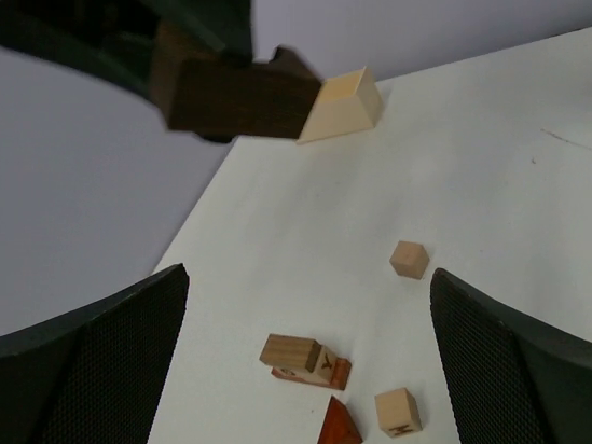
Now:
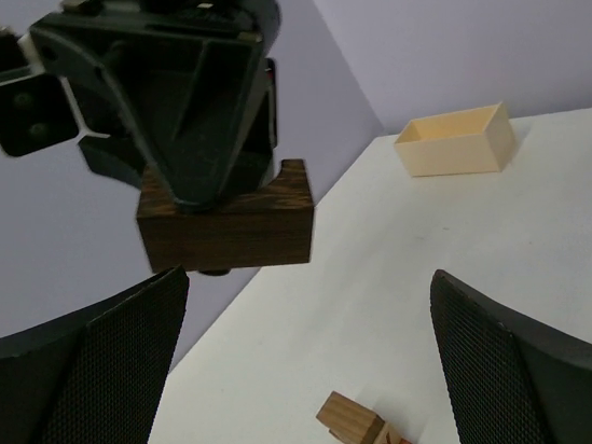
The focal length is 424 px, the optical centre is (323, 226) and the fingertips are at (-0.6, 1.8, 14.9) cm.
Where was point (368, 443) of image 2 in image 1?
[311, 365]
